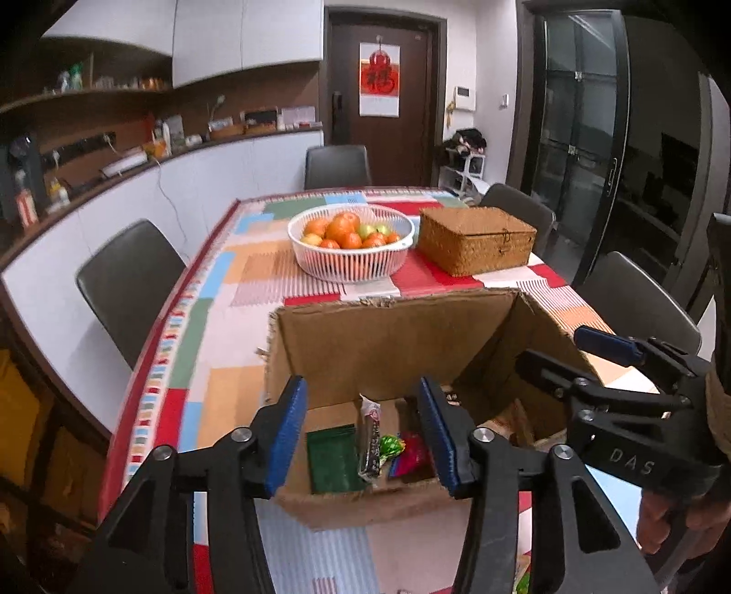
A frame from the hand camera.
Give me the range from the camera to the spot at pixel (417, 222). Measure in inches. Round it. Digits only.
30

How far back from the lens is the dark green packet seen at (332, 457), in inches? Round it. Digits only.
10

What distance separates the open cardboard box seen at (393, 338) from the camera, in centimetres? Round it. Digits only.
25

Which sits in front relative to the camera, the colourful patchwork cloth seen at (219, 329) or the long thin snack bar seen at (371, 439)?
long thin snack bar

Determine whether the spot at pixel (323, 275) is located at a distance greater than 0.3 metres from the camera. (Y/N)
Y

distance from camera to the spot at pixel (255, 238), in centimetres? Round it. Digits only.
68

